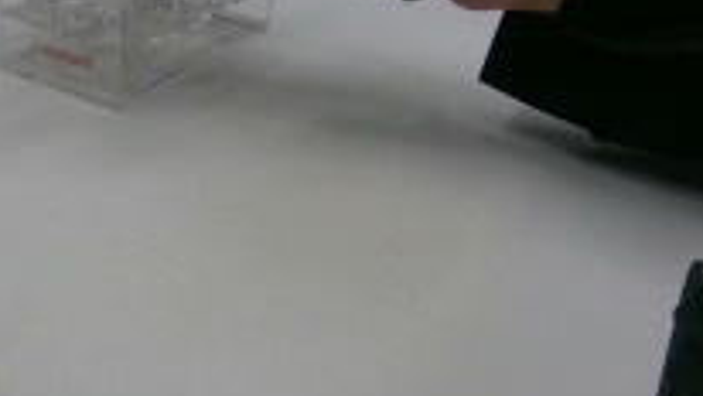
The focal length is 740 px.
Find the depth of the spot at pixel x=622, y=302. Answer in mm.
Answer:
Roughly 293 millimeters from the viewpoint.
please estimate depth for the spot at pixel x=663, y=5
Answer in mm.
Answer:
Its depth is about 340 millimeters.
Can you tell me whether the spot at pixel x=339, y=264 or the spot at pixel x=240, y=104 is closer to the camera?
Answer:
The spot at pixel x=339, y=264 is closest.
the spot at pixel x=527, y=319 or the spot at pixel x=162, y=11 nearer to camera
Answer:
Pretty sure it's the spot at pixel x=527, y=319.
